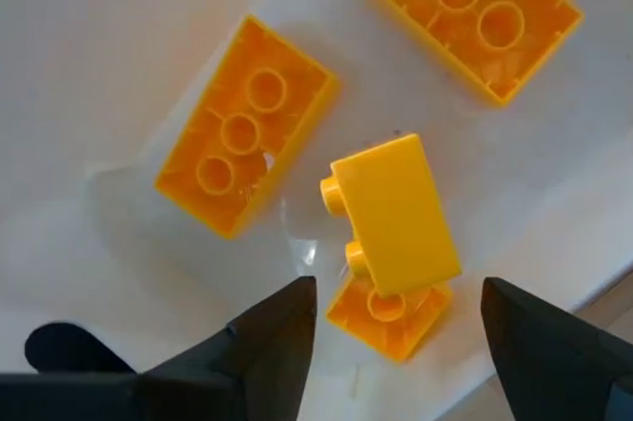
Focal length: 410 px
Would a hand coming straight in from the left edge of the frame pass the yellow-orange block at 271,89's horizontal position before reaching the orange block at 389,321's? Yes.
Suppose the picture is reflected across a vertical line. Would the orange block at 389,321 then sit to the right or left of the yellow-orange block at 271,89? Left.
